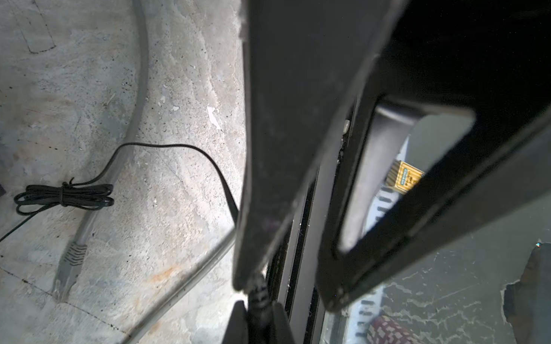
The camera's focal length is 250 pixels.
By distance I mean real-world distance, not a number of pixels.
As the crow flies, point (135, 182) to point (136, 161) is 18 mm.
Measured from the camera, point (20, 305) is 181 mm away.
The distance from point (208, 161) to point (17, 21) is 183 mm.
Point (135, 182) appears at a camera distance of 212 mm.
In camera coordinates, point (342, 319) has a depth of 281 mm.
